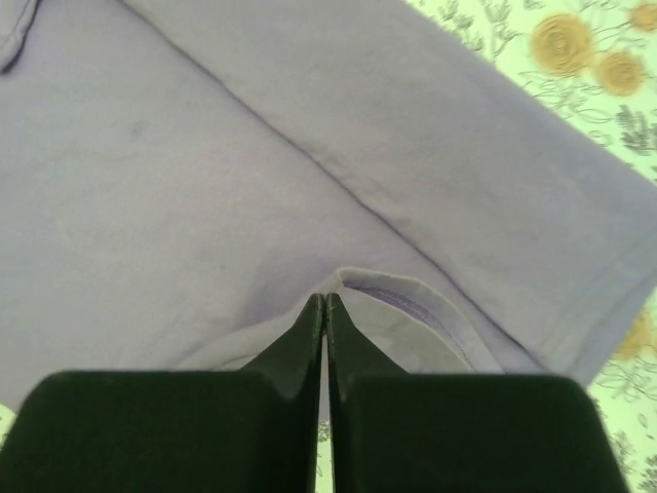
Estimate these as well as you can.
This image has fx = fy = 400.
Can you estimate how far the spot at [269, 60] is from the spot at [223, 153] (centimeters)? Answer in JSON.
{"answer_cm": 6.5}
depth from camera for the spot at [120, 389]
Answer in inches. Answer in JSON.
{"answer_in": 1.3}
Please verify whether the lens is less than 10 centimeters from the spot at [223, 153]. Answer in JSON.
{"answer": false}
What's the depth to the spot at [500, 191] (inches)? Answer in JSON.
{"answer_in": 9.8}
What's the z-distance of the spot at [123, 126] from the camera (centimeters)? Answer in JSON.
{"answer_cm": 25.6}
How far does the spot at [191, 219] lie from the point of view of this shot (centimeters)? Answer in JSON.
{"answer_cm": 25.5}
